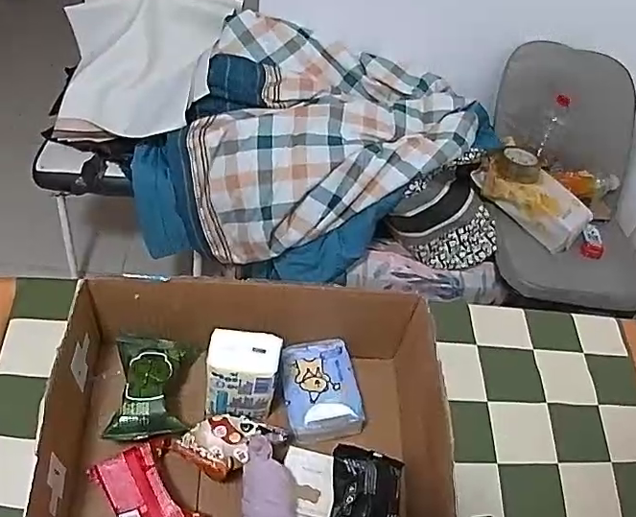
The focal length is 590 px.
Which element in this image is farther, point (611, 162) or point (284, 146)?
point (611, 162)

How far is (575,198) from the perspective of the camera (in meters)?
1.253

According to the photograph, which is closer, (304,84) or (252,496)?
(252,496)

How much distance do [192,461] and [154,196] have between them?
0.782m

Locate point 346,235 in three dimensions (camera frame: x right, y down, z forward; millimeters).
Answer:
(58, -46, 1172)

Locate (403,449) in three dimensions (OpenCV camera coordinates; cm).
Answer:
(8.8, 18.3, 55.5)

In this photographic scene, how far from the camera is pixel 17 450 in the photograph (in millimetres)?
500

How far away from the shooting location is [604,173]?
135.9 cm

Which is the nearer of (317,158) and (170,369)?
(170,369)

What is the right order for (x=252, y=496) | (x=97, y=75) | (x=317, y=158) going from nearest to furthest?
(x=252, y=496)
(x=317, y=158)
(x=97, y=75)

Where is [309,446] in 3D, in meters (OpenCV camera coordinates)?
(-0.006, 0.179, 0.546)

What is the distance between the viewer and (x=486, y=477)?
1.846ft

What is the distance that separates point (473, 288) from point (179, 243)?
645 mm

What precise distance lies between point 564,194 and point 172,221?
2.854ft

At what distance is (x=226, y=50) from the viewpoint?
1.177m

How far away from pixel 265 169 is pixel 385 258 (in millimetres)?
316

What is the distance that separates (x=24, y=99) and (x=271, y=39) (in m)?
1.421

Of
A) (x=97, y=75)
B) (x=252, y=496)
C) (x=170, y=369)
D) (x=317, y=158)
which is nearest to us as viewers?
(x=252, y=496)

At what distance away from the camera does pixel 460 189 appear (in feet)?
4.150

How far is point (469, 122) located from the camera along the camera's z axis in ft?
3.992

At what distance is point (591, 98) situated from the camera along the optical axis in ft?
4.163

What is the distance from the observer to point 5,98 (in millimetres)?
2115

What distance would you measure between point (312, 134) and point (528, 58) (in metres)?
0.553
